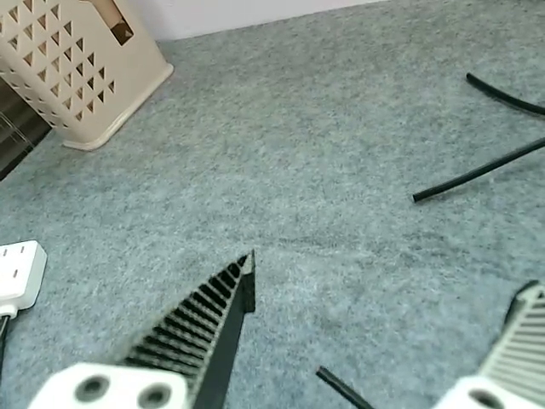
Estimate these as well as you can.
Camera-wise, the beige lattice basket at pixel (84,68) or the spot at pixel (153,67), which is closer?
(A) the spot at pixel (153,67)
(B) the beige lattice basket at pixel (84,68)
(B) the beige lattice basket at pixel (84,68)
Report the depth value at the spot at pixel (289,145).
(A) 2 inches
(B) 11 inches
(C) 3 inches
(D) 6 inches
(B) 11 inches
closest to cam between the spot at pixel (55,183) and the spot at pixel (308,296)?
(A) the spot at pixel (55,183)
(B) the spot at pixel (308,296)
(B) the spot at pixel (308,296)
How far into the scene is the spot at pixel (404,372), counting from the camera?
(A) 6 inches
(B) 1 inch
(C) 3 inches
(A) 6 inches
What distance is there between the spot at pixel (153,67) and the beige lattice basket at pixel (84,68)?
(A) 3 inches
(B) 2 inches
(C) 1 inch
(A) 3 inches
